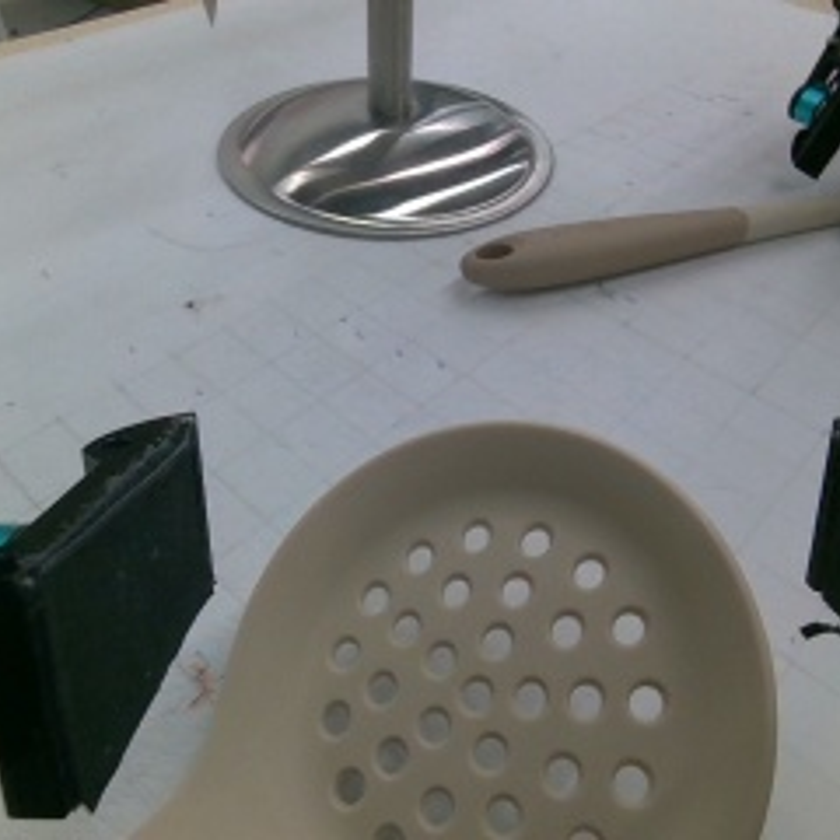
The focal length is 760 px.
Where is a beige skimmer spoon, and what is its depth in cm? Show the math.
Position in the image: (498, 680)
Edges: (239, 631), (761, 631)
Size in pixels = 761 - 239 = 522 px
True size ≈ 10.1 cm
Depth = focal length · true size / size in pixels = 760 · 10.1 / 522 = 14.7 cm
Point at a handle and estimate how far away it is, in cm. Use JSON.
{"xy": [579, 253], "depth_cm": 27.1}
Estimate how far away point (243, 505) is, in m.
0.203
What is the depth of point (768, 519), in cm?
20.8
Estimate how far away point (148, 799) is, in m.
0.152
